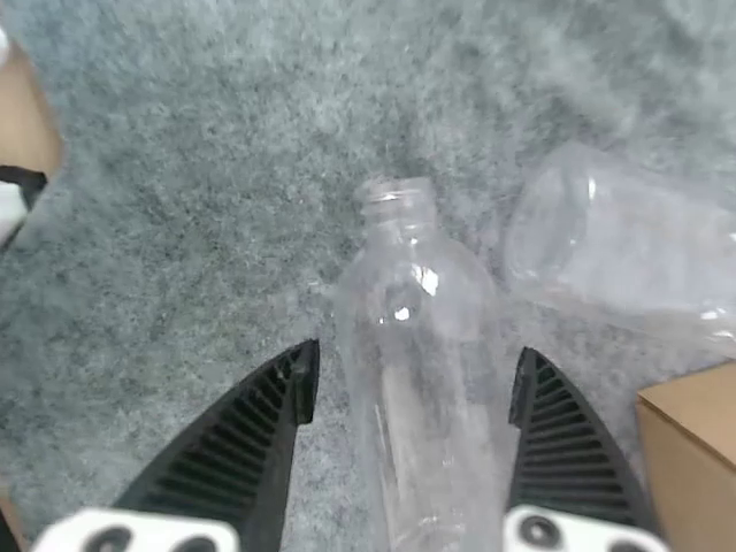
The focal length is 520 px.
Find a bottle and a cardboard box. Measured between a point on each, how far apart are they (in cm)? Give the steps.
Bottle: pixel (415, 428), depth ≈ 15.8 cm
Cardboard box: pixel (685, 414), depth ≈ 15.0 cm
Gap across the image ≈ 7.8 cm
Depth gap = 15.8 - 15.0 = 0.8 cm
Distance = sqrt(gap across the image^2 + depth gap^2) = sqrt(7.8^2 + 0.8^2) = 7.8 cm
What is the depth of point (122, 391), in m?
0.153
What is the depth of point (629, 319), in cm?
16.1
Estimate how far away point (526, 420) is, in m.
0.103
